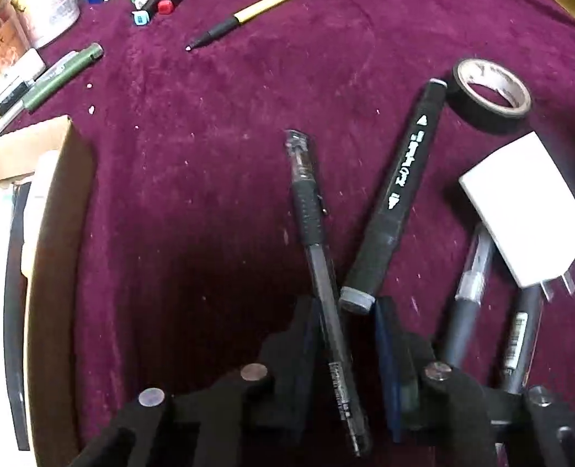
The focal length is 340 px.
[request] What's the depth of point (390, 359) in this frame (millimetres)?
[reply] 82 mm.
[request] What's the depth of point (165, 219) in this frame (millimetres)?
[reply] 152 mm.
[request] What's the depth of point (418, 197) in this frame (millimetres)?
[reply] 151 mm.
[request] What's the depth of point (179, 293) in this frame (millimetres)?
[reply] 136 mm.
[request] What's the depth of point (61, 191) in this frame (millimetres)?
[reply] 129 mm.
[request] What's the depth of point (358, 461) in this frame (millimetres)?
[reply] 103 mm.
